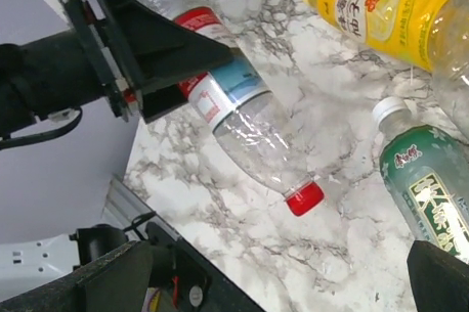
Moving rightward in the image from the yellow bottle located at [413, 15], is the gripper heading away from or toward the marble?
Answer:
away from
Measuring how far the yellow bottle located at [413, 15] is from the marble, with the tape's end hooked on the marble, which way does the tape run across the photo: right or left?
Answer:
right
Turn the image a quarter turn anticlockwise: which of the yellow bottle located at [413, 15] or the marble is then nearer the left-hand edge?
Answer:
the yellow bottle
